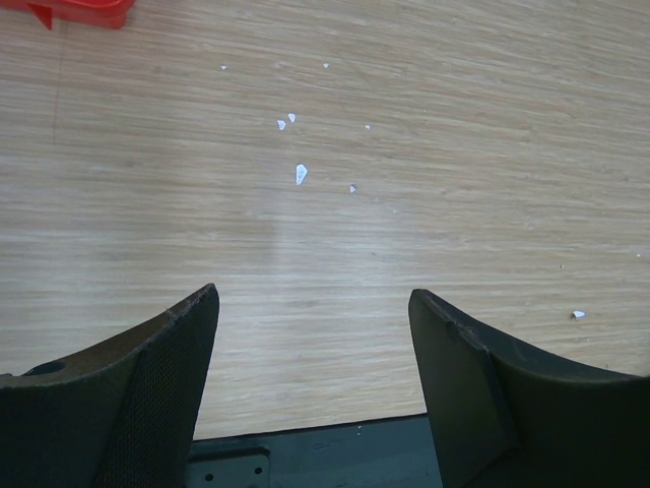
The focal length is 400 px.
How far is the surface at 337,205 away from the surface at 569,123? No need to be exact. around 26 centimetres
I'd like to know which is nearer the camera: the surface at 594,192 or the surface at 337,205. the surface at 337,205
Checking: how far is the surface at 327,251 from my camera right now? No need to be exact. around 34 centimetres
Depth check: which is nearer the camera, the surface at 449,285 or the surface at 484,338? the surface at 484,338
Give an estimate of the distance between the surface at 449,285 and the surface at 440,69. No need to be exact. around 20 centimetres
